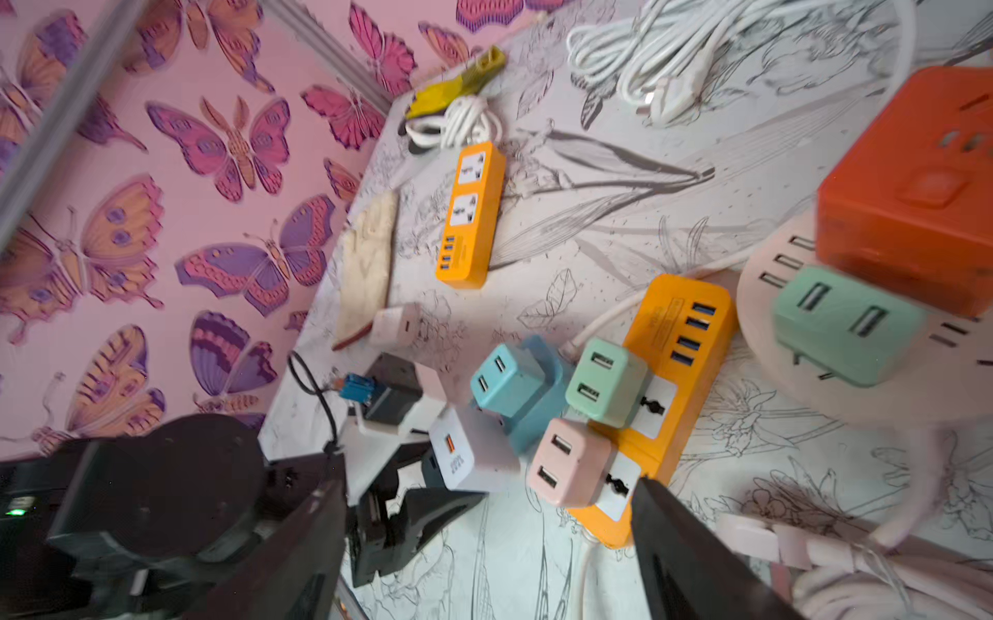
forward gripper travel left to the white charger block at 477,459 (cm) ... 9.6
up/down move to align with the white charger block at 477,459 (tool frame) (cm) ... down 9.4
